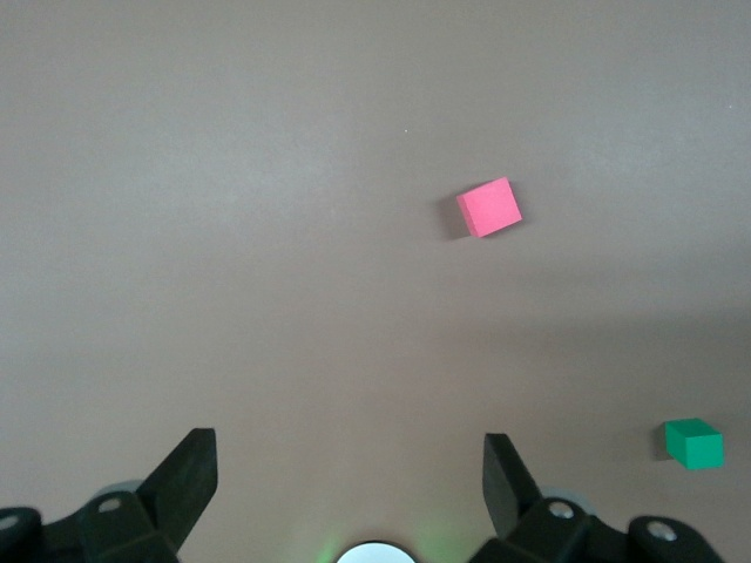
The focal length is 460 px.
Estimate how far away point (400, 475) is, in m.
0.71
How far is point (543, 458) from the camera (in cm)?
69.4
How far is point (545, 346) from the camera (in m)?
0.67
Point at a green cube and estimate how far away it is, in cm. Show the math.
Position in the image: (695, 442)
Edges: (694, 419), (694, 468)
Size in the image = 468 − 419 = 49 px
Real size ≈ 7.1 cm
Depth = focal length × real size / size in the image = 460 × 7.1 / 49 = 66.7 cm
